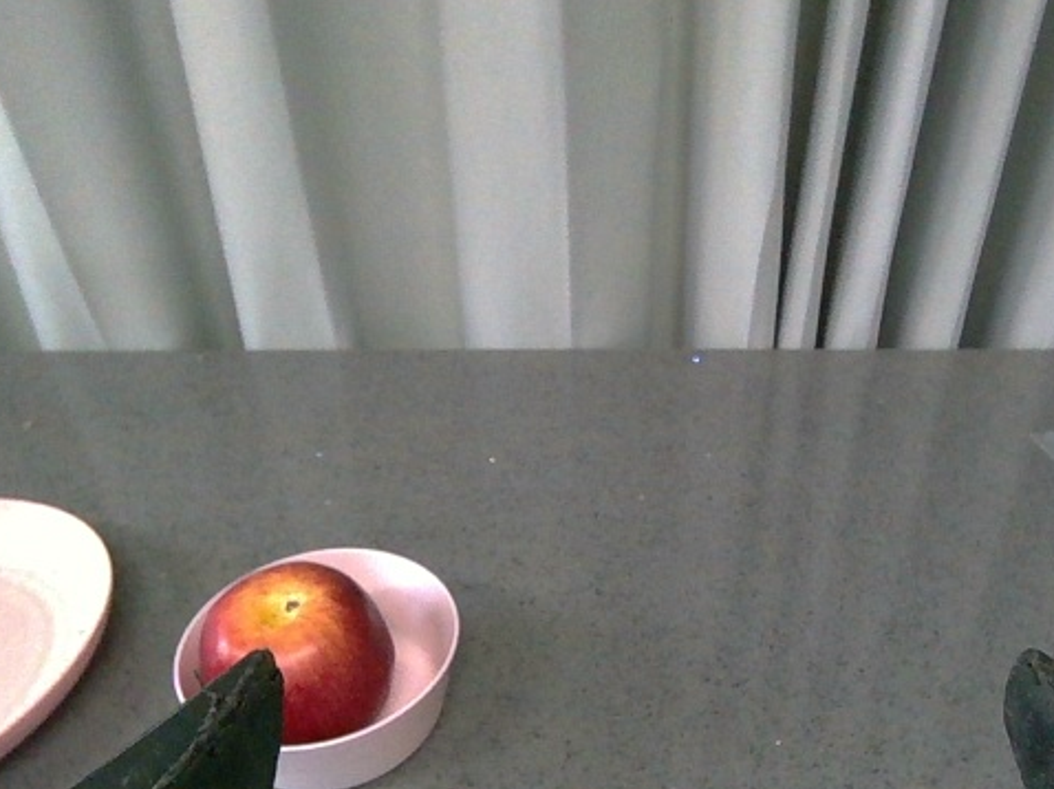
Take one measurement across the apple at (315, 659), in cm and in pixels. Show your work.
Real size ~ 8.1 cm
Edge pixels: (224, 592), (381, 707)
Size in pixels = sqrt((381 - 224)**2 + (707 - 592)**2) = 195 px
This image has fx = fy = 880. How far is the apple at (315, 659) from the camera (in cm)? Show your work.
Depth = focal length * real size / size in pixels = 880 * 8.1 / 195 = 36.6 cm
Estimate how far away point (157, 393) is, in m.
0.675
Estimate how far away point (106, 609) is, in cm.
43.7
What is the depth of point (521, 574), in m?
0.486
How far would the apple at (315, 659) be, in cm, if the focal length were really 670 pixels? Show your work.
Depth = focal length * real size / size in pixels = 670 * 8.1 / 195 = 27.8 cm
